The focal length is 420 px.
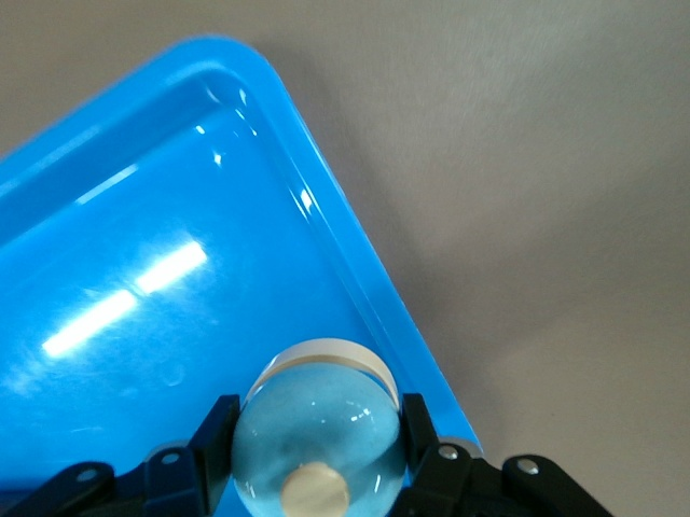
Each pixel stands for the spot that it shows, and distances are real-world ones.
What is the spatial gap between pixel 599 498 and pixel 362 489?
192 millimetres

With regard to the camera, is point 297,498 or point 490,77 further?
point 490,77

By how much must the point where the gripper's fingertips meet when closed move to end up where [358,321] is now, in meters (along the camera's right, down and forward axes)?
(0.017, -0.027, 0.061)

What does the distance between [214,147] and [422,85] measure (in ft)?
0.36

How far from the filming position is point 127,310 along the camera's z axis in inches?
9.15

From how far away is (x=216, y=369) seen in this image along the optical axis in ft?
0.77

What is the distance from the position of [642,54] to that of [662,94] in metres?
0.02

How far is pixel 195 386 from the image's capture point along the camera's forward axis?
0.24 meters

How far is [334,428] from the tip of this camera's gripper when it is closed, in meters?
0.04

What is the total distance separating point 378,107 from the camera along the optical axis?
212 mm

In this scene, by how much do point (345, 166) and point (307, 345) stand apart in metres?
0.10

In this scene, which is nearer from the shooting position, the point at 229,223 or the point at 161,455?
the point at 161,455

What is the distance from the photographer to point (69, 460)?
247mm

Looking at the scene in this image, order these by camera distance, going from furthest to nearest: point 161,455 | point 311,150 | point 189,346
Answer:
point 189,346 > point 311,150 > point 161,455

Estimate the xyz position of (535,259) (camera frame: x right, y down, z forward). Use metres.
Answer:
(0.098, -0.001, 0.217)

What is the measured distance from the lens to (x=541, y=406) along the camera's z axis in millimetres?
229

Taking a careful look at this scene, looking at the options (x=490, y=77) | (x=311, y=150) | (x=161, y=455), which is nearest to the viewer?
(x=161, y=455)

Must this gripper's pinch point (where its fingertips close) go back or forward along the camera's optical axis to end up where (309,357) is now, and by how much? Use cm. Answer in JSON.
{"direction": "back", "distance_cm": 2.1}

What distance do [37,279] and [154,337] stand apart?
0.243ft

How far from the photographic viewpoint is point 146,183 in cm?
22.1

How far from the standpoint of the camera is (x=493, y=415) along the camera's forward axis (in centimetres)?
23.2

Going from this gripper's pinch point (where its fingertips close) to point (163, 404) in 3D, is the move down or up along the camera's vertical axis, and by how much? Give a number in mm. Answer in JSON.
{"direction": "down", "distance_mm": 24}

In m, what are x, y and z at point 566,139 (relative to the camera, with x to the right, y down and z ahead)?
(0.110, -0.061, 0.207)

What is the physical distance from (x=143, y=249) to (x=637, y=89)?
0.872ft

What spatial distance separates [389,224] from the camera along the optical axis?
220 millimetres

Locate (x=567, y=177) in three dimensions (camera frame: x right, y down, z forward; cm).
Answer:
(11.2, -4.2, 21.0)
